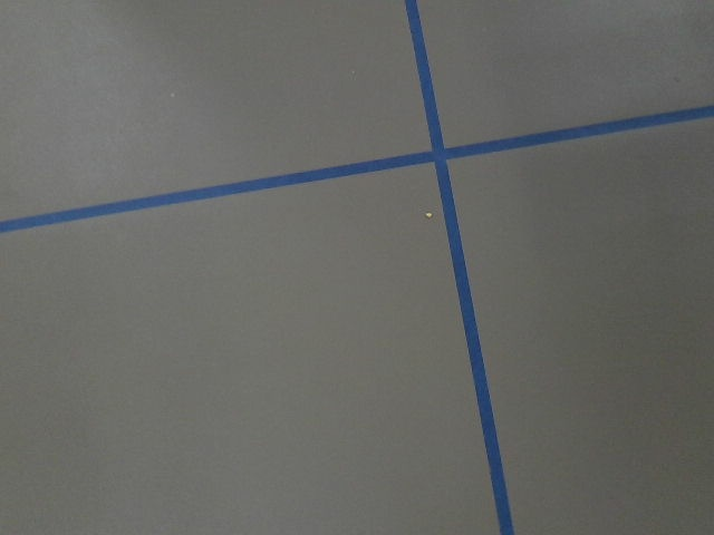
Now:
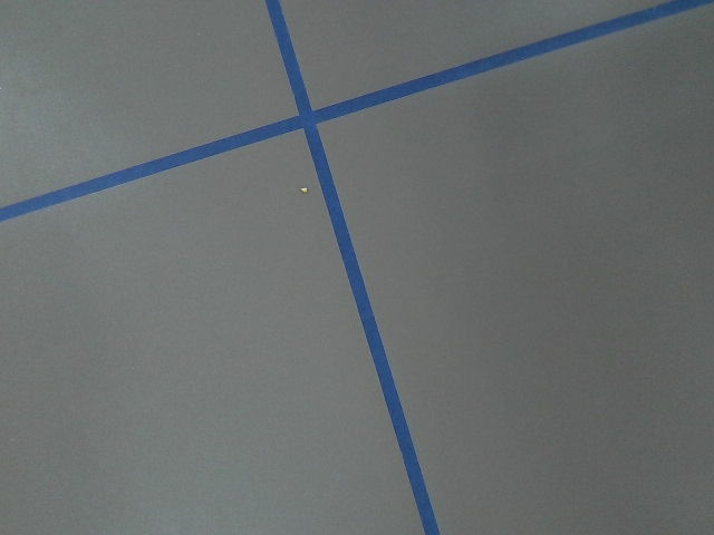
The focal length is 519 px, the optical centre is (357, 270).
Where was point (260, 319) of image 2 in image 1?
[374, 324]
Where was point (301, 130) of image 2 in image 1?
[432, 163]
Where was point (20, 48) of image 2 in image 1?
[197, 63]
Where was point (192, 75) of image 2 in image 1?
[342, 105]
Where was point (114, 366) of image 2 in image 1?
[236, 348]
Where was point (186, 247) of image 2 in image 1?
[317, 252]
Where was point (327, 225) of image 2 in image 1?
[445, 249]
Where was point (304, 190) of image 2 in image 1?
[428, 214]
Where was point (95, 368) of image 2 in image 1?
[218, 348]
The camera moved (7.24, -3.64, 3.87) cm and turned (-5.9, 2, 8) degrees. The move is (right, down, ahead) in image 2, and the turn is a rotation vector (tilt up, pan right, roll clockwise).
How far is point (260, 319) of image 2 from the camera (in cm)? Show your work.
In image 1: (374, 324)
Lens distortion: small
Corrected for the turn = (374, 324) rotated by (5.9, -2, -8) degrees = (359, 269)
Shift in x = 359 - 260 = 99 px
Pixels from centre = 359 - 357 = 2 px
Depth = (focal length × move right - pixels from centre × move ahead) / shift = (519 × 7.24 - 2 × 3.87) / 99 = (3757.56 - 7.74) / 99 = 3749.82 / 99 = 37.9 cm
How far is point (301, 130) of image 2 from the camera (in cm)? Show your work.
In image 1: (432, 163)
Lens distortion: small
Corrected for the turn = (432, 163) rotated by (5.9, -2, -8) degrees = (396, 98)
Shift in x = 396 - 301 = 95 px
Pixels from centre = 396 - 357 = 39 px
Depth = (focal length × move right - pixels from centre × move ahead) / shift = (519 × 7.24 - 39 × 3.87) / 95 = (3757.56 - 150.93) / 95 = 3606.63 / 95 = 38.0 cm
